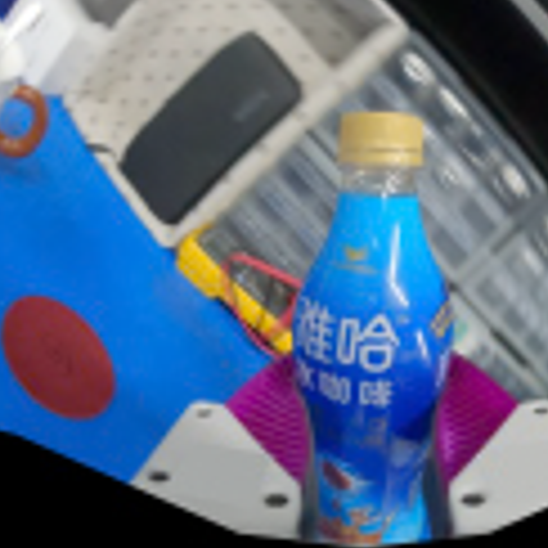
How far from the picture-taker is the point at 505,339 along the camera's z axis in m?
0.483

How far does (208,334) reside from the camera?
0.386m

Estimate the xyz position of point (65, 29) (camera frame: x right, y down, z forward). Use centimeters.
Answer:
(-25.8, -24.6, 33.0)

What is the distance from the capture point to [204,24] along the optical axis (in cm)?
42.3

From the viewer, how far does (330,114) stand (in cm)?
44.5

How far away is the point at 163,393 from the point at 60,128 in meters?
0.311

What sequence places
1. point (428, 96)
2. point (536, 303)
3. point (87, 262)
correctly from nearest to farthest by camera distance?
point (87, 262)
point (428, 96)
point (536, 303)

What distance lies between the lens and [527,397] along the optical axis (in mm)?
507

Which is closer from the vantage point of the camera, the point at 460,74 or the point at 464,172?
the point at 464,172

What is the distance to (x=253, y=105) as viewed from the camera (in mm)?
369

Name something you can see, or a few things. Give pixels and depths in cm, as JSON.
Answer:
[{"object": "black slab", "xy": [213, 119], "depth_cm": 38.1}, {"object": "yellow cap", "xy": [388, 141], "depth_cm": 9.7}, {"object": "red disc", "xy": [56, 352], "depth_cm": 22.4}]

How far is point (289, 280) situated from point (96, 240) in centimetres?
22.4

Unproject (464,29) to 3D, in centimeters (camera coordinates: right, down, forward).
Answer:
(24.2, -31.9, 39.8)

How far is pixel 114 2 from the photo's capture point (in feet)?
1.325

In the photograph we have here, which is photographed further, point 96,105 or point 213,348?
point 96,105

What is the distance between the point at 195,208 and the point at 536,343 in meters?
0.498

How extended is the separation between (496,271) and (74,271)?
0.479 m

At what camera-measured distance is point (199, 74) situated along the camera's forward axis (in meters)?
0.371
